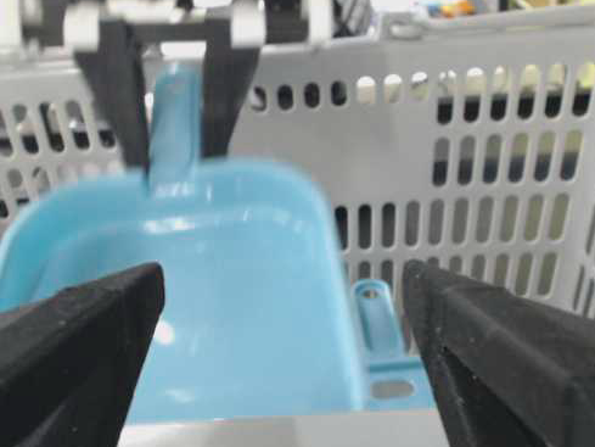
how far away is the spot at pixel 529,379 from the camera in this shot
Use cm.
11
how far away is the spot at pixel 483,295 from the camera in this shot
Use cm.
13
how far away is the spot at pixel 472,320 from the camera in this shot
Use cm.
12
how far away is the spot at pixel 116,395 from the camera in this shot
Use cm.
14
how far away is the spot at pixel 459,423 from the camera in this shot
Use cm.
13
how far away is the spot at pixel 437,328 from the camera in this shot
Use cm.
14
